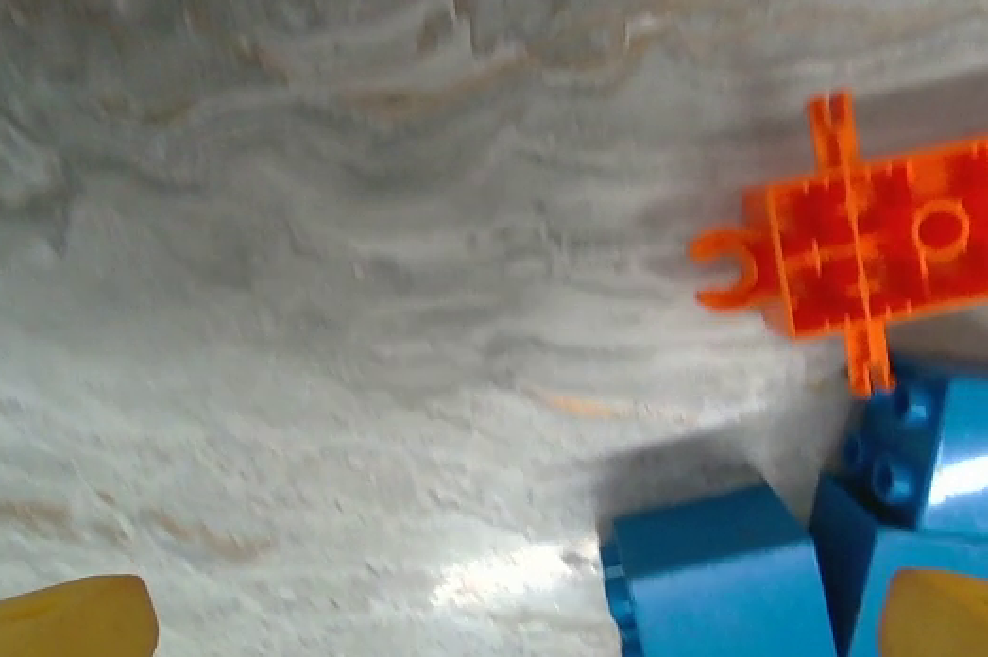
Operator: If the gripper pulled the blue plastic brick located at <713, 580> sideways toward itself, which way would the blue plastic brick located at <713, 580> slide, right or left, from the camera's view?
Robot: Left.
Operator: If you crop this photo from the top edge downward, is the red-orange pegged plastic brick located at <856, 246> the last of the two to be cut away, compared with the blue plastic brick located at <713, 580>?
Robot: No.
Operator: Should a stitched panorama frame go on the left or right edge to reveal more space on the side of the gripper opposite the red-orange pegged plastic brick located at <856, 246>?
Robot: Left.
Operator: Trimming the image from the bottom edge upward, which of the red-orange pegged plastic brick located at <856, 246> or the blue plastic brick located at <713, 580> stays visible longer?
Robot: The red-orange pegged plastic brick.
